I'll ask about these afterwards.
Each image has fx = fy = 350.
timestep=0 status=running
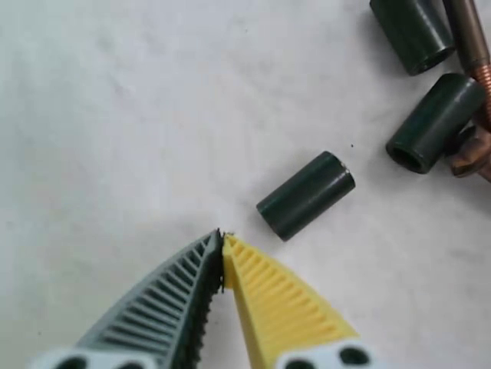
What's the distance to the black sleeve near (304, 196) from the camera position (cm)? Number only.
13.6
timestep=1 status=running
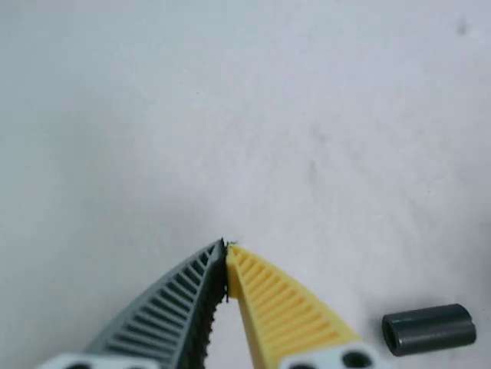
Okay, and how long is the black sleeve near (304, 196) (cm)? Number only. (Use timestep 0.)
3.8
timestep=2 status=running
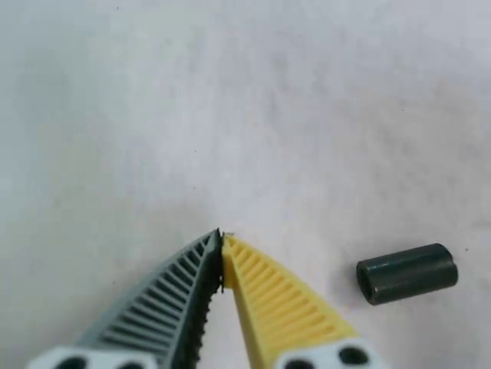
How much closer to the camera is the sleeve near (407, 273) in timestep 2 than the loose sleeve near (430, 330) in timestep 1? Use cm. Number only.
2.5
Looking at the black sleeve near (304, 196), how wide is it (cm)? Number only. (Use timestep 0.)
1.9
